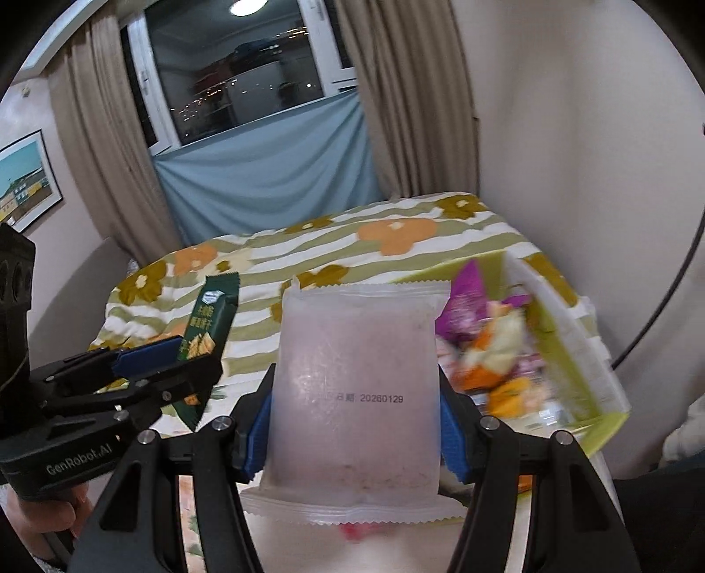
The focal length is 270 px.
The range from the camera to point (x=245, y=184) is 1.31 m.
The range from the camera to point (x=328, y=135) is 1.21 m.
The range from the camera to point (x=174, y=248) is 1.29 m.
